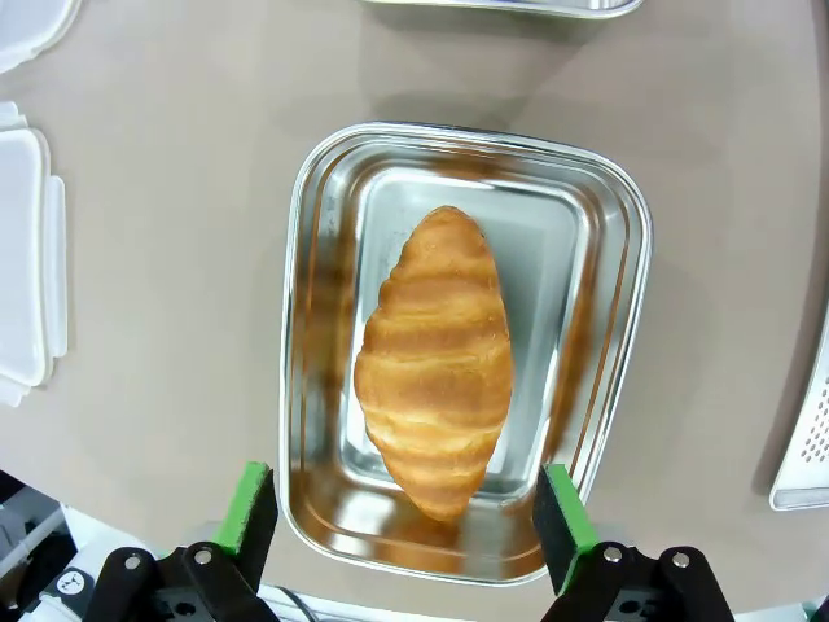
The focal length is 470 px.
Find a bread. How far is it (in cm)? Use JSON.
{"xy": [434, 359], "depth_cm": 18.3}
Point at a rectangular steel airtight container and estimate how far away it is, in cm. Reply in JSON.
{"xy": [311, 389], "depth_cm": 20.0}
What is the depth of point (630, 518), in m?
0.236
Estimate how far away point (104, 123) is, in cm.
21.6
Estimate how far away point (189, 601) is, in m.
0.075
